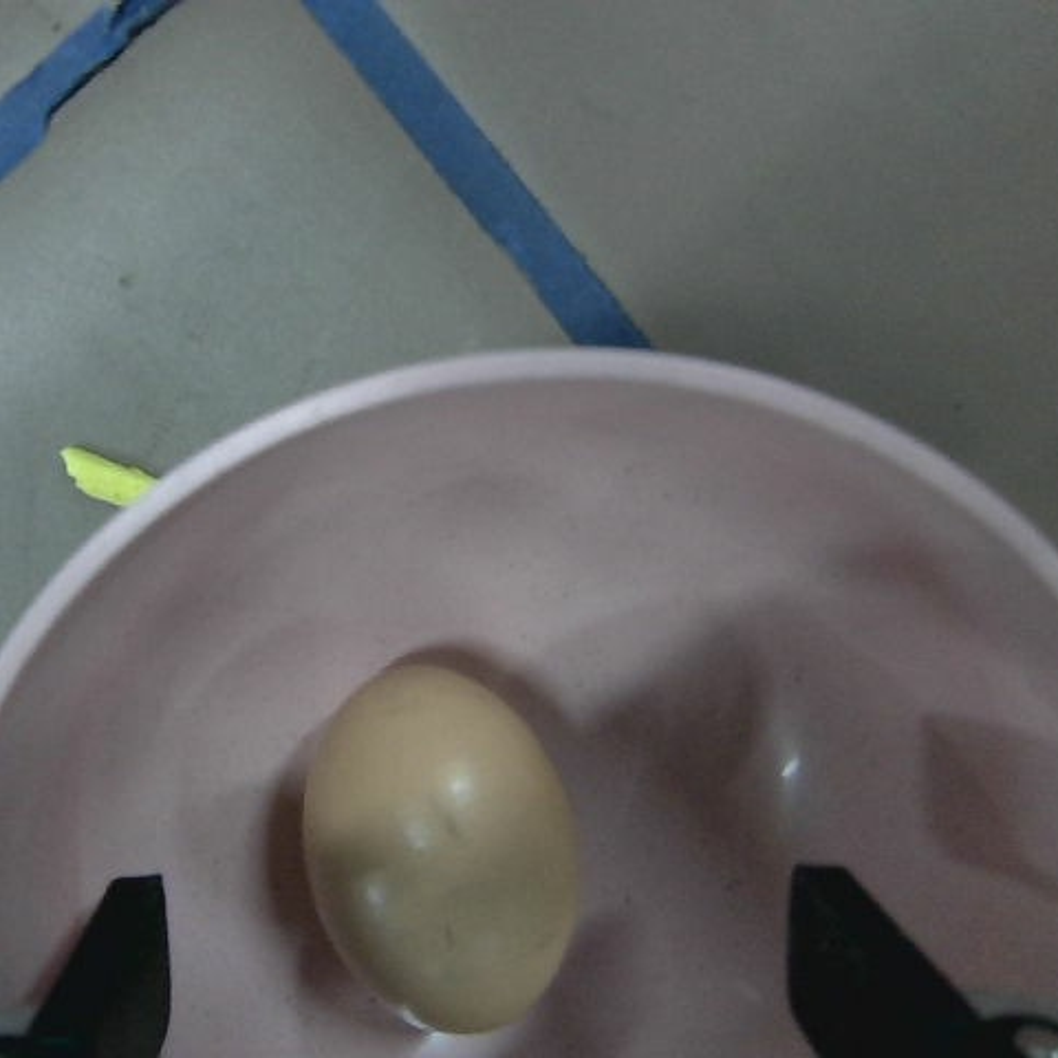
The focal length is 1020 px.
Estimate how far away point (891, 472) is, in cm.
12.4
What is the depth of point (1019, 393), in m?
0.174
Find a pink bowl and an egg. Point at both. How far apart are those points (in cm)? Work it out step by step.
Pink bowl: at (673, 598), depth: about 17.0 cm
Egg: at (441, 871), depth: about 15.1 cm
Gap across the image: about 5.6 cm
Depth gap = 17.0 - 15.1 = 1.9 cm
Straight-line distance = sqrt(gap across the image^2 + depth gap^2) = sqrt(5.6^2 + 1.9^2) = 5.9 cm
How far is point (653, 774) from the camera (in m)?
0.180
